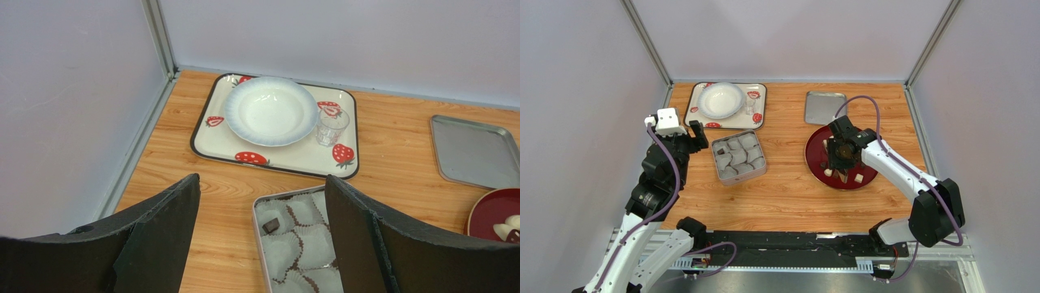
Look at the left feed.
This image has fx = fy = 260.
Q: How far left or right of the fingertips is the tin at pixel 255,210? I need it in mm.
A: 14 millimetres left
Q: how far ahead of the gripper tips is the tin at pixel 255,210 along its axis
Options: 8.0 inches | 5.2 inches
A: 5.2 inches
